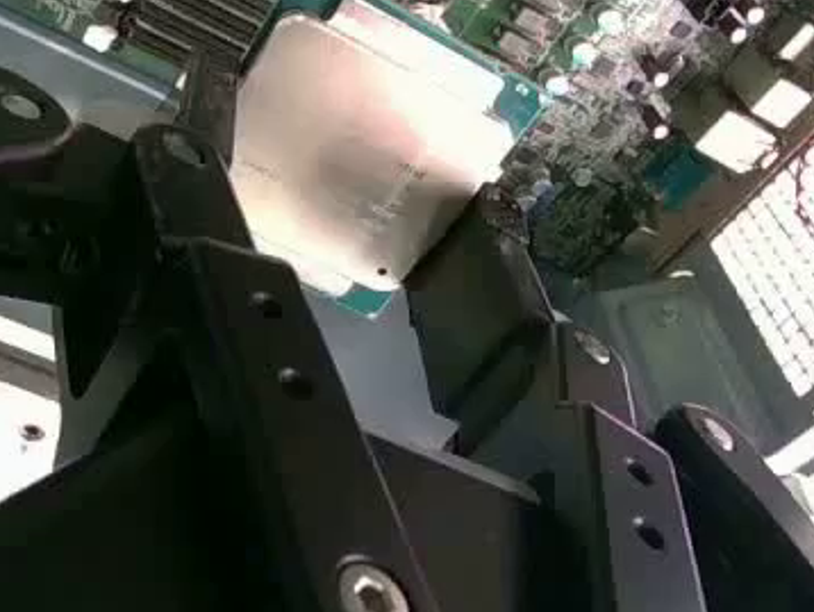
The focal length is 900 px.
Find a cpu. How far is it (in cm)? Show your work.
Location: (369, 155)
Edge pixels: (239, 80), (463, 206)
Span in the image = √((463 − 239)² + (206 − 80)²) = 257 px
Real span ≈ 4.2 cm
Depth = focal length × real span ÷ span in the image = 900 × 4.2 ÷ 257 = 14.7 cm
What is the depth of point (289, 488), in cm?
6.9
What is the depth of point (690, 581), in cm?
8.2
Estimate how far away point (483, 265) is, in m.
0.140
